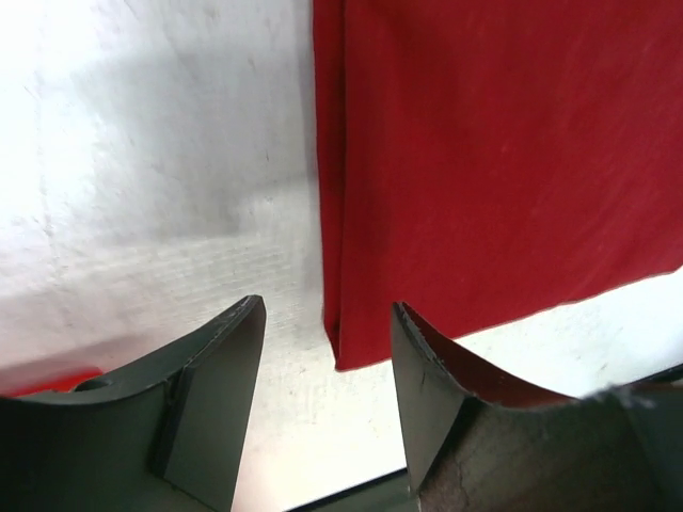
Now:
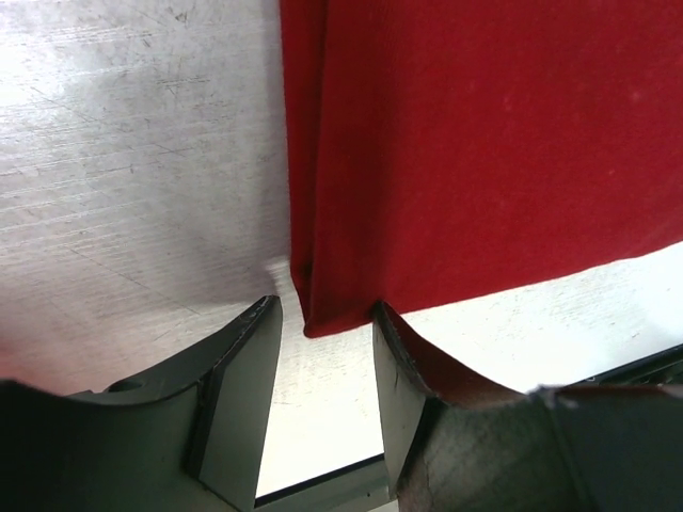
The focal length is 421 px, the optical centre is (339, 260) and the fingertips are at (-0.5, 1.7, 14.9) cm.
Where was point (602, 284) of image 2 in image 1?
[559, 326]
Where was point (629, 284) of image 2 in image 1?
[583, 325]
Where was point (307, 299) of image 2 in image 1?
[337, 343]
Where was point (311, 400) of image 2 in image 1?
[333, 421]
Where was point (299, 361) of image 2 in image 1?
[326, 389]
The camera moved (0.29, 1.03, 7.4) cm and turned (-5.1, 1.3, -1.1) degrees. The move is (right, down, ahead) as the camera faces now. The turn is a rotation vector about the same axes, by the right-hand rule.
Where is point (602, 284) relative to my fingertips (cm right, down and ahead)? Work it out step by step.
Same point in image 1: (559, 326)
Lens distortion: small
Corrected for the turn = (559, 326) rotated by (5.1, -1.3, 1.1) degrees = (544, 292)
Shift in x = 544 - 602 = -58 px
Pixels from centre = 544 - 339 = 205 px
Depth = (focal length × move right - pixels from centre × move ahead) / shift = (421 × 0.29 - 205 × 7.4) / (-58) = (122.09 - 1517) / (-58) = -1394.91 / (-58) = 24.1 cm
Right of the camera ≈ 15.3 cm
Down from the camera ≈ 1.4 cm
Offset = (right, down, depth) - fingertips = (15.3, 1.4, 24.1) - (-0.5, 1.7, 14.9) = (15.8, -0.3, 9.2) cm
Between the fingers? no
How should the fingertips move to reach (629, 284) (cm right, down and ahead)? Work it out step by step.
Same point in image 1: (583, 325)
Lens distortion: small
Corrected for the turn = (583, 325) rotated by (5.1, -1.3, 1.1) degrees = (567, 291)
Shift in x = 567 - 629 = -62 px
Pixels from centre = 567 - 339 = 228 px
Depth = (focal length × move right - pixels from centre × move ahead) / shift = (421 × 0.29 - 228 × 7.4) / (-62) = (122.09 - 1687.2) / (-62) = -1565.11 / (-62) = 25.2 cm
Right of the camera ≈ 17.6 cm
Down from the camera ≈ 1.4 cm
Offset = (right, down, depth) - fingertips = (17.6, 1.4, 25.2) - (-0.5, 1.7, 14.9) = (18.1, -0.3, 10.3) cm
Between the fingers? no
